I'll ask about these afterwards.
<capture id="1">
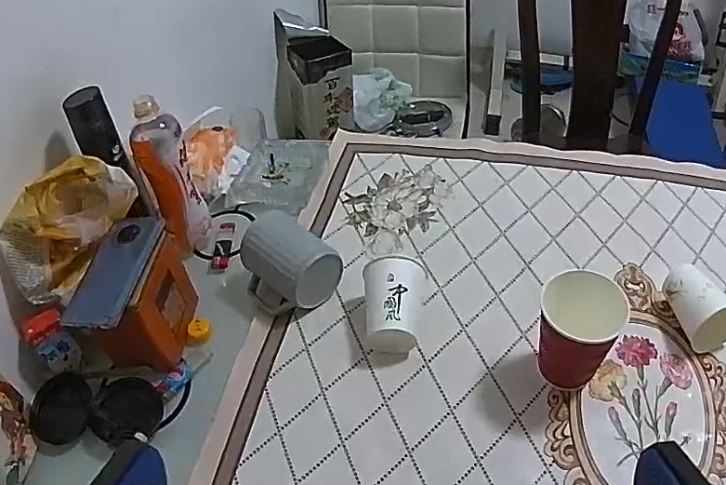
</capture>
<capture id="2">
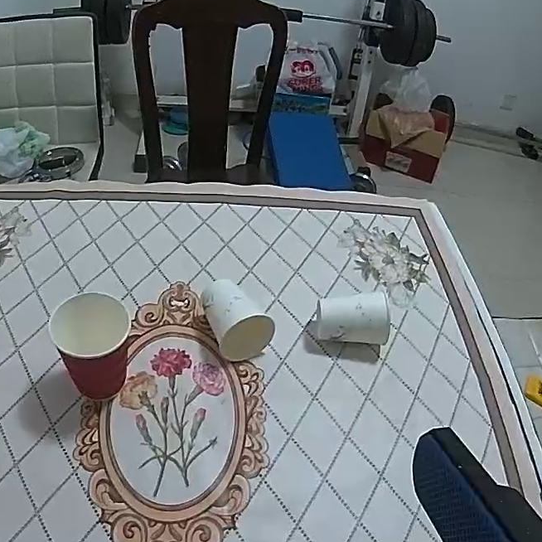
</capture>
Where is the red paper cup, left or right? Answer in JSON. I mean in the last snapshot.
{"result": "left"}

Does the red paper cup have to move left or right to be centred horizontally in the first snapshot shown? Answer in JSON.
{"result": "left"}

